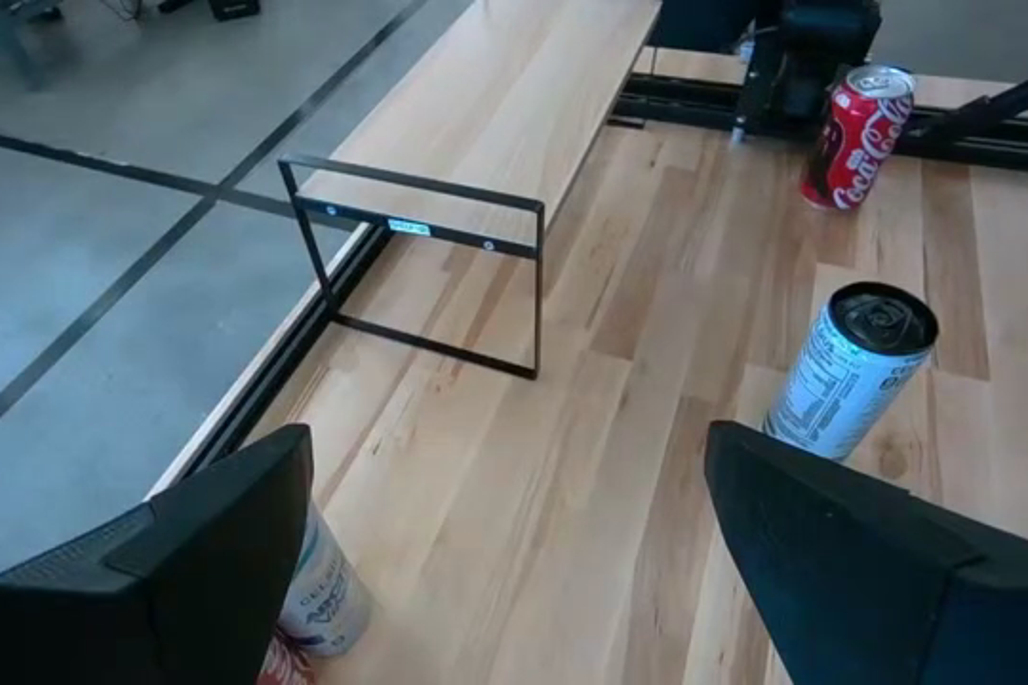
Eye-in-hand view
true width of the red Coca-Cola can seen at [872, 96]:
61 millimeters
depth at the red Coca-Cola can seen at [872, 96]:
534 millimeters
